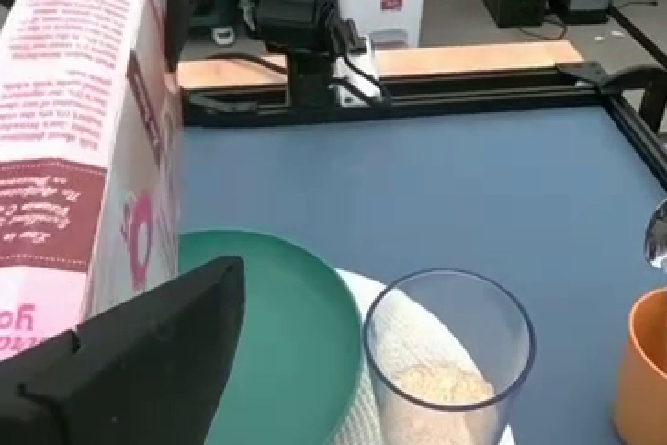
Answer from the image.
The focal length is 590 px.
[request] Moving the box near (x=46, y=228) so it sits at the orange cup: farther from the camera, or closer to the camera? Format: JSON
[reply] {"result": "farther"}
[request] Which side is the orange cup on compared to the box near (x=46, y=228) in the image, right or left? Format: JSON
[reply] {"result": "right"}
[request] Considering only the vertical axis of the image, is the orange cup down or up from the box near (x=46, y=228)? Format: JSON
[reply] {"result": "down"}
